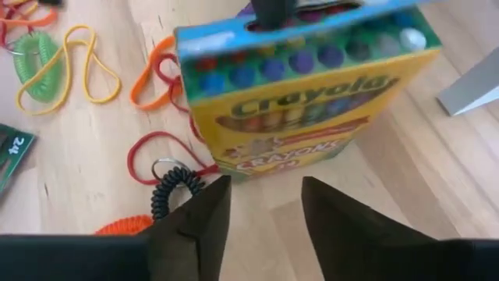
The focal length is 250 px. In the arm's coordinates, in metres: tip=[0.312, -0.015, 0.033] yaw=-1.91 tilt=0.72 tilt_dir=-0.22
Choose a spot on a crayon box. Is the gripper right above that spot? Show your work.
Crayon box: at (288, 87)
Where the gripper would land: (273, 199)
Offset right in the image ≈ 0.006 m
Offset up in the image ≈ 0.016 m
Image right, in the arm's axes = (cos(yaw), sin(yaw)) = (cos(-1.91), sin(-1.91)) = (-0.333, -0.943)
Image up, in the arm's axes = (-sin(yaw), cos(yaw)) = (0.943, -0.333)
Move = offset right × image right + offset up × image up = 0.006 × (-0.333, -0.943) + 0.016 × (0.943, -0.333) = (0.013, -0.011) m
New position = tip + move = (0.312, -0.015) + (0.013, -0.011) = (0.325, -0.026) m
Length of the move = √(0.013² + (-0.011)²) = 0.017 m
Lined up (within 0.02 m)? 0.017 < 0.02, so yes
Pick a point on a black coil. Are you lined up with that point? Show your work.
Black coil: at (179, 176)
Where the gripper would land: (273, 199)
Offset right in the image ≈ -0.056 m
Offset up in the image ≈ 0.013 m
Image right, in the arm's axes = (cos(yaw), sin(yaw)) = (cos(-1.91), sin(-1.91)) = (-0.333, -0.943)
Image up, in the arm's axes = (-sin(yaw), cos(yaw)) = (0.943, -0.333)
Move = offset right × image right + offset up × image up = -0.056 × (-0.333, -0.943) + 0.013 × (0.943, -0.333) = (0.031, 0.048) m
New position = tip + move = (0.312, -0.015) + (0.031, 0.048) = (0.343, 0.033) m
Length of the move = √(0.031² + 0.048²) = 0.057 m
Lined up (within 0.02 m)? 0.057 ≥ 0.02, so no
